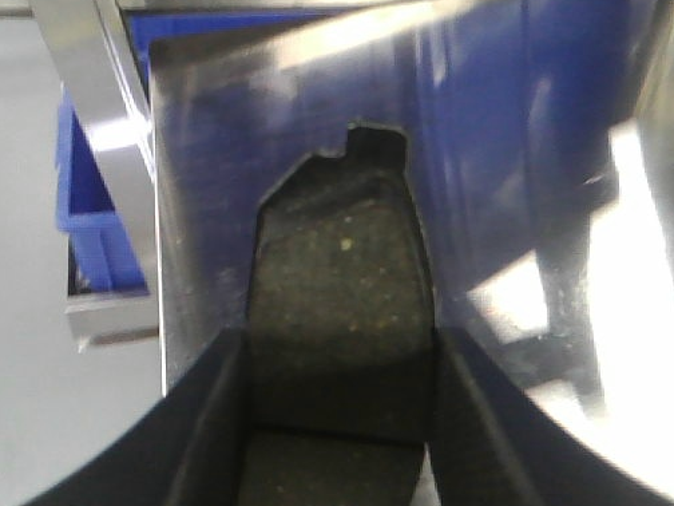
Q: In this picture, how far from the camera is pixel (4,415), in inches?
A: Approx. 46.2 inches
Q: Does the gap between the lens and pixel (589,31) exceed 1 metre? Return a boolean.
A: False
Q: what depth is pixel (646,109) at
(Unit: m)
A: Approx. 0.508 metres
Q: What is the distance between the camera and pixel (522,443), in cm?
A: Approx. 8.3 centimetres
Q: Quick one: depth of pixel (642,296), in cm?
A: Approx. 40.1 centimetres
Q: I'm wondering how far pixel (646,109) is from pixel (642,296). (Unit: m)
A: Approx. 0.183 metres
